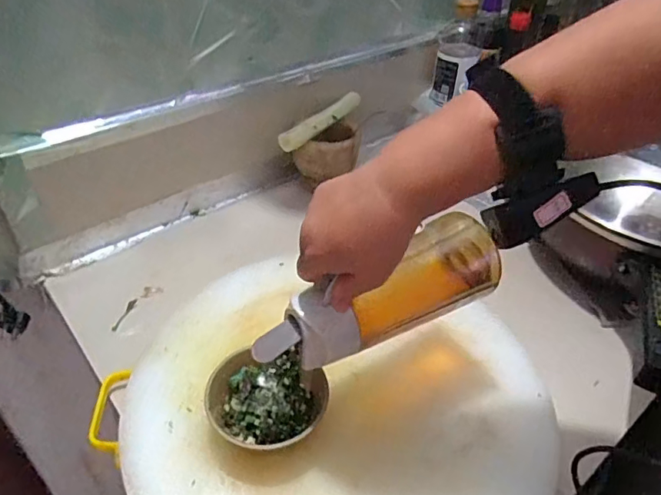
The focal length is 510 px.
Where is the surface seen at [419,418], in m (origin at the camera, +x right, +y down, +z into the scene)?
(0.085, 0.163, 0.487)

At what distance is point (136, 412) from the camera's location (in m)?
0.487

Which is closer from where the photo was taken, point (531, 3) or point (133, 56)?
point (133, 56)

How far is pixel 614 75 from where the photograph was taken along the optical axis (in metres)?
0.279

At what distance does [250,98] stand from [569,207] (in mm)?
541

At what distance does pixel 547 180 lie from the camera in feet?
1.034

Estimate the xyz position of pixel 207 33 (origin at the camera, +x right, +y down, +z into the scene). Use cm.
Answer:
(-16.0, -28.0, 66.7)

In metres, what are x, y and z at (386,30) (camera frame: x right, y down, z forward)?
(0.096, -0.373, 0.878)

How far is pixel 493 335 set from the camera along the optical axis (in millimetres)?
565

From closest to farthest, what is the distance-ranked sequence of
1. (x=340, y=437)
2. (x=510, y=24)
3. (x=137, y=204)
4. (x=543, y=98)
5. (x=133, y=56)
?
(x=543, y=98) → (x=340, y=437) → (x=133, y=56) → (x=137, y=204) → (x=510, y=24)

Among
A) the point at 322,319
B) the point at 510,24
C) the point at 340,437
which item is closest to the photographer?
the point at 322,319

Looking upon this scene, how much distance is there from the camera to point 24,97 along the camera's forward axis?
57.0 cm

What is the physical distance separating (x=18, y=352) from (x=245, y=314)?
1.226 feet

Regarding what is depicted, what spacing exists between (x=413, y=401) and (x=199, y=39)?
1.694 ft

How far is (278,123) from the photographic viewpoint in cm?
80.8

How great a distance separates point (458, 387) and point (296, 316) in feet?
0.707

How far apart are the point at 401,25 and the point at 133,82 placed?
1.606 ft

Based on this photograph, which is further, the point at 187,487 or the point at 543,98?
the point at 187,487

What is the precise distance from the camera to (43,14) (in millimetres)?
544

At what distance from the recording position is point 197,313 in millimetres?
576

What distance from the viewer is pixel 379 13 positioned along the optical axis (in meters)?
0.846

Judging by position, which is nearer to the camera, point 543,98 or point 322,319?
point 543,98

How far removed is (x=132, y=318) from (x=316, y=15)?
503 mm
